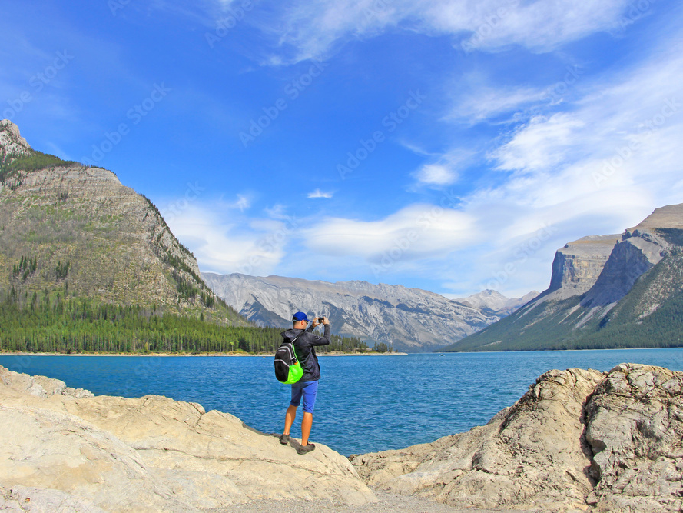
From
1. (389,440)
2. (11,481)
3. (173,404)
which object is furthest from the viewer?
(389,440)

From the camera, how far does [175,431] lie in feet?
41.8

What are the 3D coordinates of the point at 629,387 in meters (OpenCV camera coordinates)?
(8.76, 4.00, 14.06)

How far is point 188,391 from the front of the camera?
56500 mm

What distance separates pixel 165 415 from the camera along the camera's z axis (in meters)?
13.7

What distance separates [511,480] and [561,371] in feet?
18.2

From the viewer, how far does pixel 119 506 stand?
26.5ft

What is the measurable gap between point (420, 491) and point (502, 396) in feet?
127

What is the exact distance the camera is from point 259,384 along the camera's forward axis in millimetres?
64262

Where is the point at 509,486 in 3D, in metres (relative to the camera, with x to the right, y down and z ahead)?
(4.51, 6.19, 12.30)

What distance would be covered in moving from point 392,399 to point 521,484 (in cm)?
3449

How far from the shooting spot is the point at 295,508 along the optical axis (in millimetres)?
10407

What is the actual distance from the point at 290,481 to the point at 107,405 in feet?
22.3

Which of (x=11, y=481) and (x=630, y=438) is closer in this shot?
(x=11, y=481)

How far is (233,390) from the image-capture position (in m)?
56.5

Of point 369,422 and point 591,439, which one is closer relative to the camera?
point 591,439

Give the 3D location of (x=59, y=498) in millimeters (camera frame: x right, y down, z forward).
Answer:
(-4725, 4065, 7438)

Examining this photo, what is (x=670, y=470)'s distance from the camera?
1126 centimetres

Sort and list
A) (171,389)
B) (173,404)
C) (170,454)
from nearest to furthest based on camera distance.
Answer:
(170,454), (173,404), (171,389)

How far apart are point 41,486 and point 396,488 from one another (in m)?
9.49

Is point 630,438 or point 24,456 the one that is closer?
point 24,456

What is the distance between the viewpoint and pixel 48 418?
10321 mm

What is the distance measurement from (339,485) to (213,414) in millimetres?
4739
